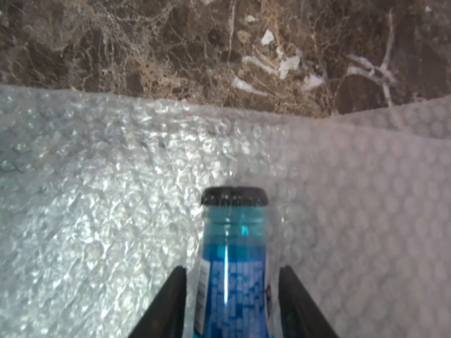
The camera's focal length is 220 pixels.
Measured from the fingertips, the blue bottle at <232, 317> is 1.8cm away.
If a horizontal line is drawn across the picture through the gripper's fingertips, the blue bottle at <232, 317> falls below it.
